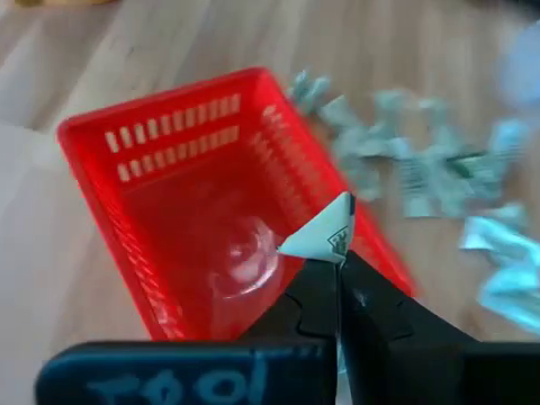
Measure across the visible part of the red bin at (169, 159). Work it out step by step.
Physical size ≈ 11.1 cm
Edge pixels: (110, 248), (322, 147)
Apparent size = √((322 - 110)² + (248 - 147)²) = 235 px
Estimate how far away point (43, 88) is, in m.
0.23
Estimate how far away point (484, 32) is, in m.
0.40
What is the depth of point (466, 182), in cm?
28.7
